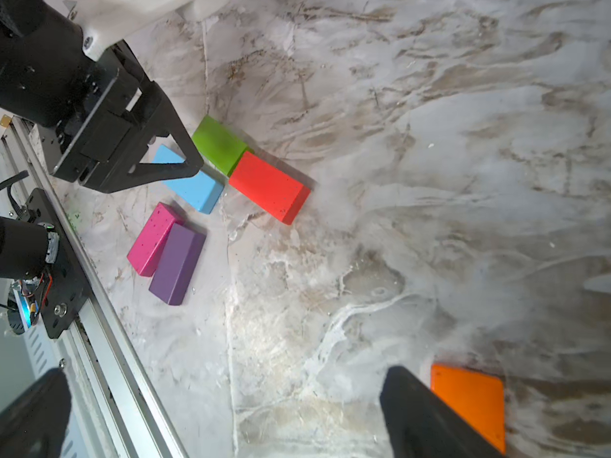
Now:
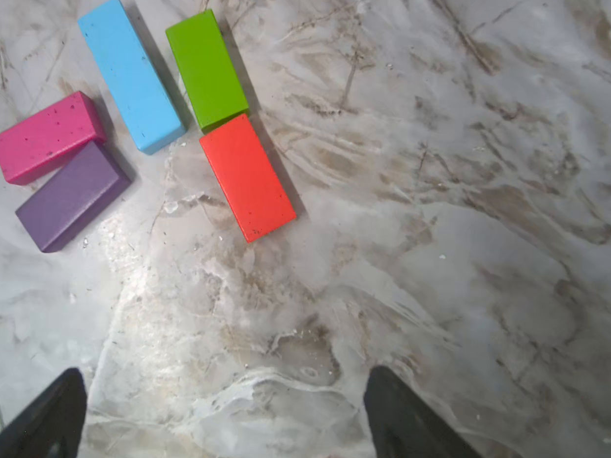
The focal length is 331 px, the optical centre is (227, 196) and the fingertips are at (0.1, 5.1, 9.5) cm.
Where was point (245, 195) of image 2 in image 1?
[272, 198]
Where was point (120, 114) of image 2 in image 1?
[186, 201]
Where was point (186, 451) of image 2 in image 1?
[316, 410]
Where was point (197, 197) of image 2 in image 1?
[246, 219]
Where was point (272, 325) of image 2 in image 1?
[332, 272]
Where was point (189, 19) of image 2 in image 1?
[199, 127]
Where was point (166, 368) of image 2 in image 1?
[274, 348]
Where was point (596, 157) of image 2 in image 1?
[505, 4]
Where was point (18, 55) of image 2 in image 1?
[128, 209]
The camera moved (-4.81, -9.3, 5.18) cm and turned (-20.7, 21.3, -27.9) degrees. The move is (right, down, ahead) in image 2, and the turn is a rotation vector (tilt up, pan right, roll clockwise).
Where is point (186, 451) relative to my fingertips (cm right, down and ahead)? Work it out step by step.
Match in image 1: (316, 410)
Lens distortion: small
Without the rotation = (316, 410) rotated by (20.7, -21.3, 27.9) degrees = (121, 259)
Disparity in y = 259 - 451 = -192 px
Pixels from centre = 259 - 196 = 63 px
Depth = (focal length * move down - pixels from centre * move ahead) / disparity = (331 * (-9.3) - 63 * 5.18) / (-192) = (-3078.3 - 326.34) / (-192) = -3404.64 / (-192) = 17.7 cm
Right of the camera ≈ -2.2 cm
Down from the camera ≈ 12.7 cm
From the fingertips = (right, down, depth) - fingertips = (-2.2, 12.7, 17.7) - (0.1, 5.1, 9.5) = (-2.3, 7.6, 8.2) cm
Between the fingers? no
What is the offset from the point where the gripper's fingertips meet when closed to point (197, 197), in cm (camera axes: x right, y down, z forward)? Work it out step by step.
Match in image 1: (246, 219)
Lens distortion: small
Without the rotation = (246, 219) rotated by (20.7, -21.3, 27.9) degrees = (138, 73)
Disparity in y = 73 - 197 = -124 px
Pixels from centre = 73 - 196 = -123 px
Depth = (focal length * move down - pixels from centre * move ahead) / disparity = (331 * (-9.3) - (-123) * 5.18) / (-124) = (-3078.3 - (-637.14)) / (-124) = -2441.16 / (-124) = 19.7 cm
Right of the camera = (x - centre x) * depth / focal length = (197 - 227) * 19.7 / 331 = -1.8 cm
Down from the camera = (y - centre y) * depth / focal length = (197 - 196) * 19.7 / 331 = 0.1 cm
From the fingertips = (right, down, depth) - fingertips = (-1.8, 0.1, 19.7) - (0.1, 5.1, 9.5) = (-1.9, -5.0, 10.2) cm
Between the fingers? no
